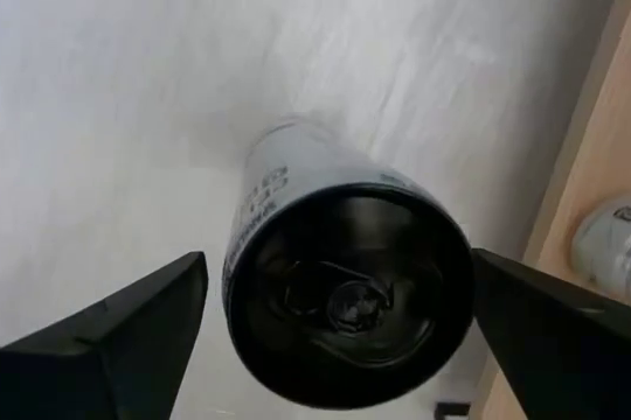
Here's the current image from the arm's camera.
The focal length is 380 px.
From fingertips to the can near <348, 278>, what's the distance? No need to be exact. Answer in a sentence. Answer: The distance from the fingertips to the can near <348, 278> is 21 mm.
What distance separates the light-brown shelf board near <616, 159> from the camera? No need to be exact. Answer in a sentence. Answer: The scene depth at the light-brown shelf board near <616, 159> is 199 mm.
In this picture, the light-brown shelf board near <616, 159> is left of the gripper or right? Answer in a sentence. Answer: Relative to the gripper, the light-brown shelf board near <616, 159> is on the right.
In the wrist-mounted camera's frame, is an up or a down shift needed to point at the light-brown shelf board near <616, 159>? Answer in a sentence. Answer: In the wrist camera frame, the gripper points at the light-brown shelf board near <616, 159> by going up.
